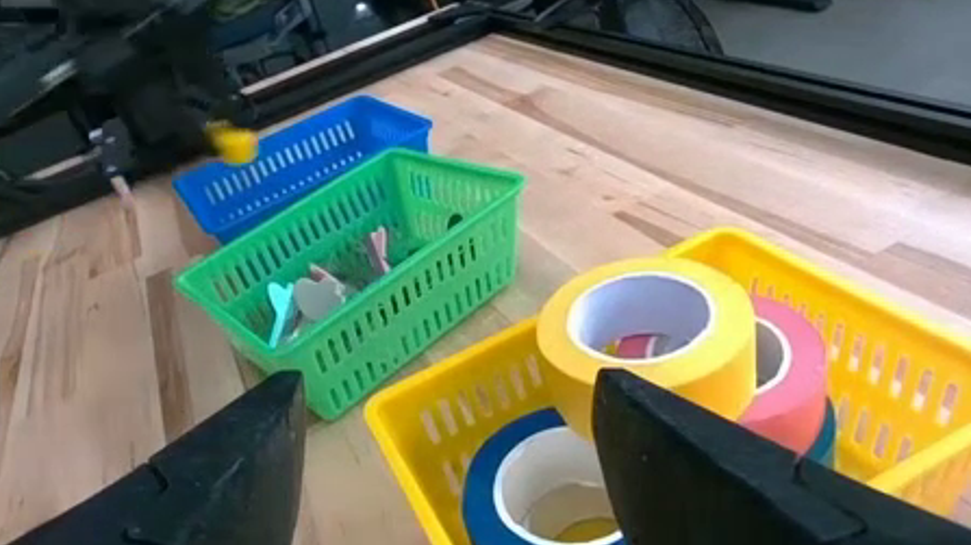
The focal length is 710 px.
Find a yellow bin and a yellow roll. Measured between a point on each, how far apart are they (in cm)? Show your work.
Yellow bin: at (928, 394), depth ≈ 19.9 cm
Yellow roll: at (672, 298), depth ≈ 21.7 cm
Gap across the image ≈ 7.2 cm
Depth gap = 21.7 − 19.9 = 1.8 cm
Total distance = √(gap across the image² + depth gap²) = √(7.2² + 1.8²) = 7.4 cm
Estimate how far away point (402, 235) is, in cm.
42.3
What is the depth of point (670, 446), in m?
0.083
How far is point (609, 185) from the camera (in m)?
0.424
